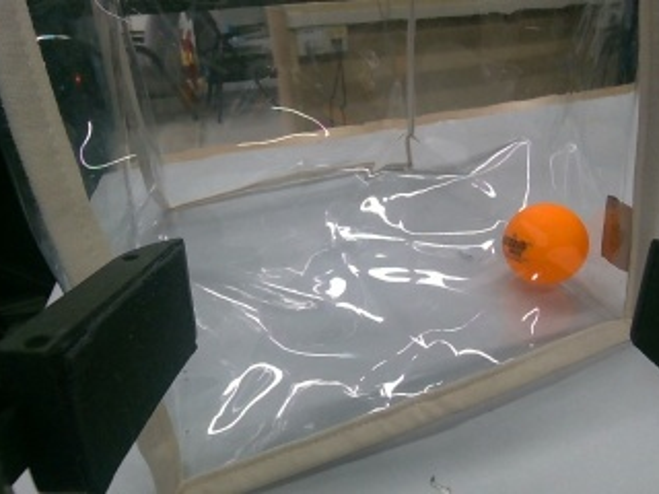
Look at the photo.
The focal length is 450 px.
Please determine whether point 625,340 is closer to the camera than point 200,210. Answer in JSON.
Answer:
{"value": true}
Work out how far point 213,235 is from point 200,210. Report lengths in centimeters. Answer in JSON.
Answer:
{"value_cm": 4.4}
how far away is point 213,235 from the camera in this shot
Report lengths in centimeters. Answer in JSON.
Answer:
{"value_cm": 30.5}
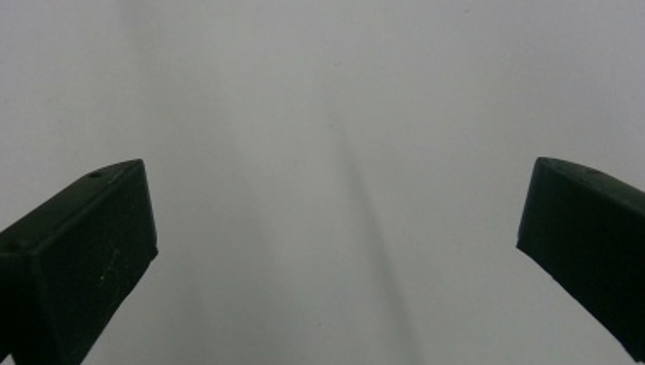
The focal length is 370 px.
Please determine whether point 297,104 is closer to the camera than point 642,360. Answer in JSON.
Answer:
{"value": false}
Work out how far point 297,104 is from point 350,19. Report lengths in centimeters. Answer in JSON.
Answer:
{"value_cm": 5.8}
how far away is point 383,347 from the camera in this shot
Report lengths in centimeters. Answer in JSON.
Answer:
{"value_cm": 18.7}
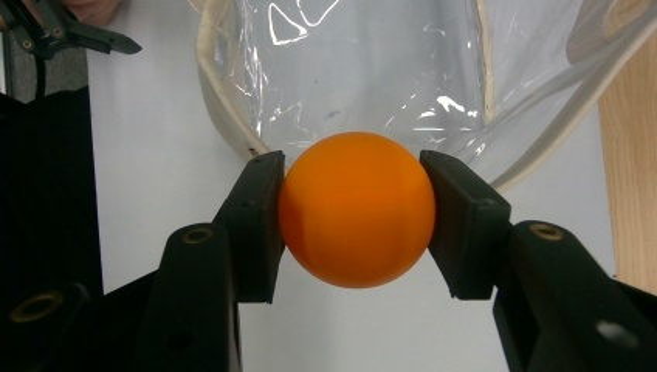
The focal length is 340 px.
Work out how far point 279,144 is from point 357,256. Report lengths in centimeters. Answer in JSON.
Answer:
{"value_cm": 25.4}
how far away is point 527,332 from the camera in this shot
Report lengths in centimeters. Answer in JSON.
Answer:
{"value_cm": 6.5}
